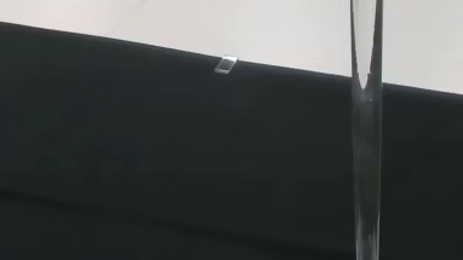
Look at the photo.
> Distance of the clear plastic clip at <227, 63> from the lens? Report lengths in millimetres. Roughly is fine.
Its depth is about 917 millimeters.
